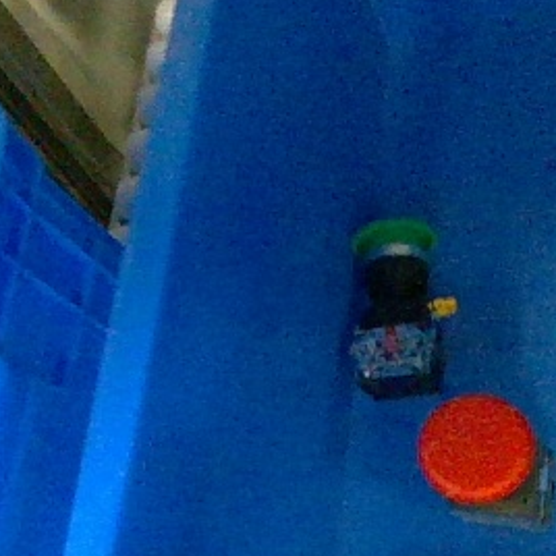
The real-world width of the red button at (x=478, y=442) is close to 3.7 centimetres.
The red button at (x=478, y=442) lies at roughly 27.9 centimetres from the camera.
